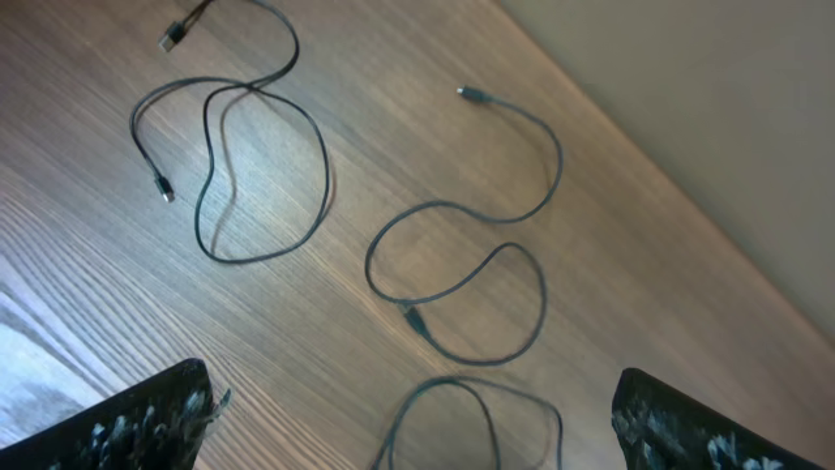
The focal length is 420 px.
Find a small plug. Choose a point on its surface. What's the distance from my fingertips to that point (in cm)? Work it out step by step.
Where the fingertips would meet: at (414, 385), depth ≈ 9.5 cm
Small plug: at (175, 33), depth ≈ 43.3 cm
Ahead = object depth − fingertip depth = 43.3 − 9.5 = 33.8 cm
Right of the fingertips ≈ -25.0 cm
Down from the fingertips ≈ -24.3 cm
Straight-line distance = √(ahead² + right² + down²) = √(33.8² + (-25.0)² + (-24.3)²) = 48.6 cm
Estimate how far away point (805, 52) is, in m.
0.35
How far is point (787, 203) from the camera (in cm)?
47.1
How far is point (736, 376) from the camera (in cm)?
53.0
